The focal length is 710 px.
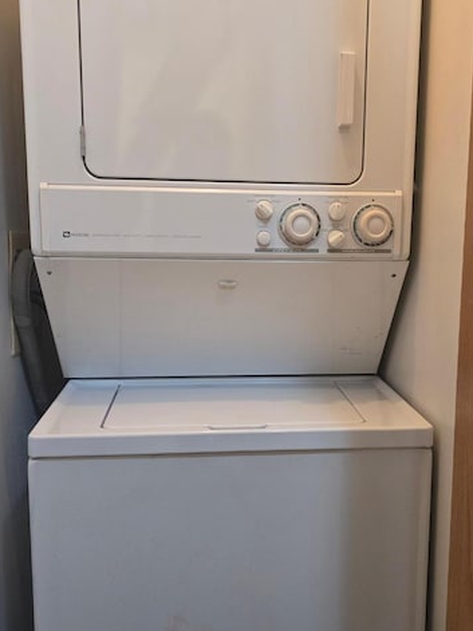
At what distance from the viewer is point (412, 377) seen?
5.26 ft

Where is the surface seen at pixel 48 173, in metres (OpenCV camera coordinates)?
(-0.38, -0.29, 1.49)

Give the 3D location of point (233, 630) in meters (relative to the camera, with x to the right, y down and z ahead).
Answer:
(0.00, 0.64, 1.40)

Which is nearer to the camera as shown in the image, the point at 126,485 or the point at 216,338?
the point at 126,485

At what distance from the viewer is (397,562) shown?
55.8 inches

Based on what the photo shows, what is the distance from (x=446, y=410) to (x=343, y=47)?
78cm

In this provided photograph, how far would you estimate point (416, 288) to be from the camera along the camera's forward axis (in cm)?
159

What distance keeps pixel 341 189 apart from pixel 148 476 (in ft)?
2.37

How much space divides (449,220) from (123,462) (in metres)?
0.80

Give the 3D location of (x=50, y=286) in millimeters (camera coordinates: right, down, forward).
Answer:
(-405, -62, 1597)

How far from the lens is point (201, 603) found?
1.39 meters

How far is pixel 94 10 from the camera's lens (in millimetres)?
1457

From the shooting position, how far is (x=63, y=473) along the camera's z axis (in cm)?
136

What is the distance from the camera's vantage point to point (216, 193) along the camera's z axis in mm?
1504

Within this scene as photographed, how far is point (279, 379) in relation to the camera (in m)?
1.78

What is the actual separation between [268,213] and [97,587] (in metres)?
0.83

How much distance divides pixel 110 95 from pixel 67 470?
752 mm

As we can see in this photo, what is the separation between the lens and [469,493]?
0.91 metres

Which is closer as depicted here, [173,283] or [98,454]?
[98,454]

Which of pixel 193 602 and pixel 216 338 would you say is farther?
pixel 216 338

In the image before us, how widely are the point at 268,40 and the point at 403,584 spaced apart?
1.16m
